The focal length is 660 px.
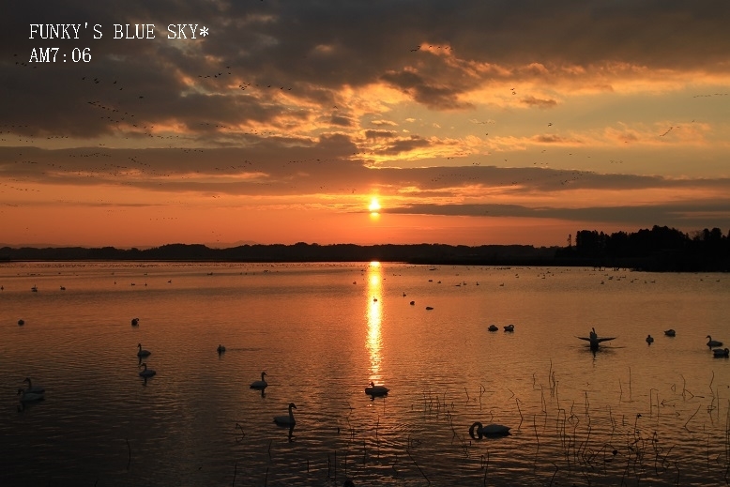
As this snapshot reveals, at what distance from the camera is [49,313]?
2381 inches

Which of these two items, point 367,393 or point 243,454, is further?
point 367,393

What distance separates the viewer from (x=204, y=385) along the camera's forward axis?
2814 cm

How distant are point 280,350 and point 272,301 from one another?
125ft

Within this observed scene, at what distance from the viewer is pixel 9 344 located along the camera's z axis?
4116cm

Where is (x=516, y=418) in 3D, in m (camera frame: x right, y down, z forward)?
(5.09, 5.86, 22.23)

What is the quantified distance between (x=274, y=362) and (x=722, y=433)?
20.5m

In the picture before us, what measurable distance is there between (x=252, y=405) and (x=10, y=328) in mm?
33957

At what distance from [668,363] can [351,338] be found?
759 inches

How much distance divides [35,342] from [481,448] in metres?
33.3

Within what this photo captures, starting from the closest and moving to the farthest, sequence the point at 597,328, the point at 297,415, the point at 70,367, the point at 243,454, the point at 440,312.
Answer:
the point at 243,454, the point at 297,415, the point at 70,367, the point at 597,328, the point at 440,312

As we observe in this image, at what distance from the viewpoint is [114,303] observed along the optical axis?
72.8 metres

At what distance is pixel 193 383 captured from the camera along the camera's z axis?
94.0 ft

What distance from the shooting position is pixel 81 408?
24.0 metres

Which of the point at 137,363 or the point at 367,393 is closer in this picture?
the point at 367,393

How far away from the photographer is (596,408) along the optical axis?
76.7 feet

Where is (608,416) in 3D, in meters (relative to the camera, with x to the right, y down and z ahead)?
(8.22, 5.83, 22.38)

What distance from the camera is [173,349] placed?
128 ft

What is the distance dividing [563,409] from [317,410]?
8.65 metres

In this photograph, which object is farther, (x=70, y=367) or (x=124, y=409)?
(x=70, y=367)

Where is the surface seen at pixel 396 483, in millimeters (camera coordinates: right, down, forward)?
(787, 6017, 16594)

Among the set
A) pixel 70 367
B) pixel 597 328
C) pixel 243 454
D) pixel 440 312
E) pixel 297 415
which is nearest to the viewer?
pixel 243 454

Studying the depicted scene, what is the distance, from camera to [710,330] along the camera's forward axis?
45500 mm
